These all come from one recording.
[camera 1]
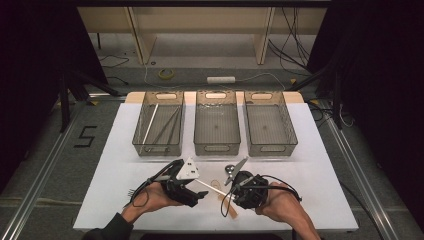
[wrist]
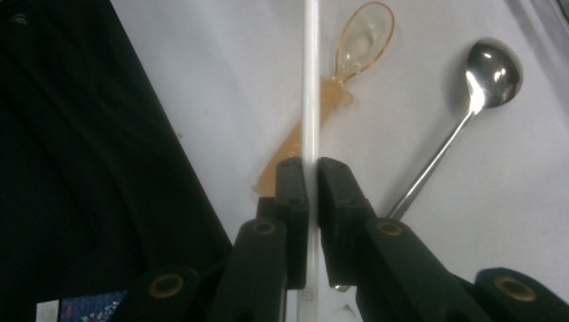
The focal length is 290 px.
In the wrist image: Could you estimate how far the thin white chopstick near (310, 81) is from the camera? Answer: 91 millimeters
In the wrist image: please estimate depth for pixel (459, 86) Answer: 179 millimeters
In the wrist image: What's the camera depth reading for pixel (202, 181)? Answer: 179 millimeters
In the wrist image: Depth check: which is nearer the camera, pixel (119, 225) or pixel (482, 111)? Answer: Pixel (482, 111)
